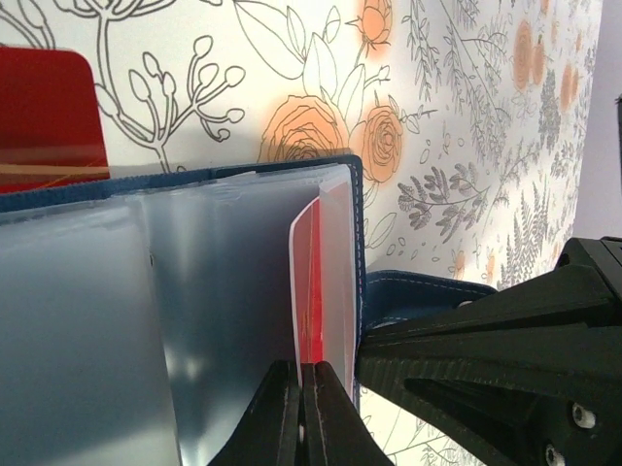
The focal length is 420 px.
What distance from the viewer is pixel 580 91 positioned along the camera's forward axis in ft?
1.43

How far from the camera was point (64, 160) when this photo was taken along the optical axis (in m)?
0.07

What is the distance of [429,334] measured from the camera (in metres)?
0.14

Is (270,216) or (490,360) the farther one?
(490,360)

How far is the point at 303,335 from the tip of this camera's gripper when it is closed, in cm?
1.5

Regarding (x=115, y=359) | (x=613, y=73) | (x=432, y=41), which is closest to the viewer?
(x=115, y=359)

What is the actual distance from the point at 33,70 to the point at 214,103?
3.5 cm

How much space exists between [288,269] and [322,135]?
0.130 feet

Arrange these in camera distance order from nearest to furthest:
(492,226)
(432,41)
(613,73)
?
1. (432,41)
2. (492,226)
3. (613,73)

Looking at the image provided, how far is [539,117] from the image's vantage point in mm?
316

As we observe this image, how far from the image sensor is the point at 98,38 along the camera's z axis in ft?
0.23

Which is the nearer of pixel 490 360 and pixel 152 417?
pixel 152 417

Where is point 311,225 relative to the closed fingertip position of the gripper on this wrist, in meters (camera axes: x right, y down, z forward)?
(0.002, -0.036, 0.011)

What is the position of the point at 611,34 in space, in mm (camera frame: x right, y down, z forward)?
(366, -242, 522)

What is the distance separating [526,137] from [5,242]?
308 millimetres

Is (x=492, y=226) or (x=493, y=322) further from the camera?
(x=492, y=226)

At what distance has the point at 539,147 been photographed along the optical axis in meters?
0.33

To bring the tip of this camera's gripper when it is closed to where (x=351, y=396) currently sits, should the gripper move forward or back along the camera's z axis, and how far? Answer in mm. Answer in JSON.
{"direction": "forward", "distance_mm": 44}

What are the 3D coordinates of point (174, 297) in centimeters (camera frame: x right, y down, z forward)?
(-2.9, 1.4, 8.7)

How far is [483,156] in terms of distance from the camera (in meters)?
0.23

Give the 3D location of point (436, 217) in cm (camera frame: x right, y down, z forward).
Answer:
(5.6, -0.7, 19.1)

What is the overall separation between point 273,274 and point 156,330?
0.104ft

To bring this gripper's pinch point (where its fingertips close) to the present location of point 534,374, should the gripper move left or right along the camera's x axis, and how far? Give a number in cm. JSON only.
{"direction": "right", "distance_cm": 6.3}

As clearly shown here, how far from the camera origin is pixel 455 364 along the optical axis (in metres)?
0.13

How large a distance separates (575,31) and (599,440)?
1.231 feet

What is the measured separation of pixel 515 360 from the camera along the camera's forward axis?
0.12 m

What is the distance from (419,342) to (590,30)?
17.51 inches
